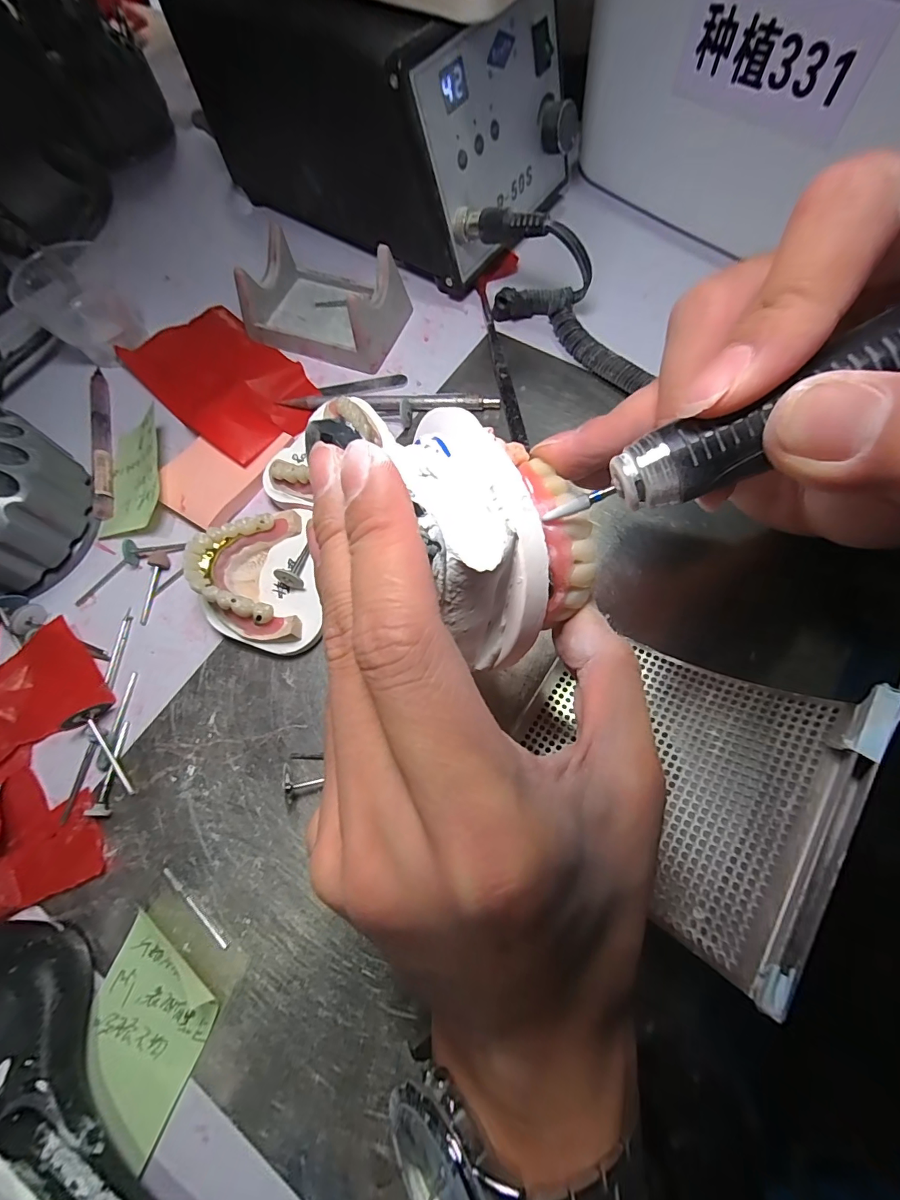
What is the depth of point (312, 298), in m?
0.274
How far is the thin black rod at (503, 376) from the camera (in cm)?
28.9
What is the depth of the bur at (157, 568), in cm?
24.7
